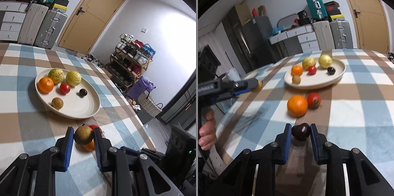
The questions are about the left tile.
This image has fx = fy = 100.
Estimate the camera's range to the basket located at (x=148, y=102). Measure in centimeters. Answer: 107.8
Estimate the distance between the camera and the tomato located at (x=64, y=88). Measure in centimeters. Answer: 27.7
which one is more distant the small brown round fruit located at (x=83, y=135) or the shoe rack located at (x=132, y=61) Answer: shoe rack
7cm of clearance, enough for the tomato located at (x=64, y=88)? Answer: Yes.
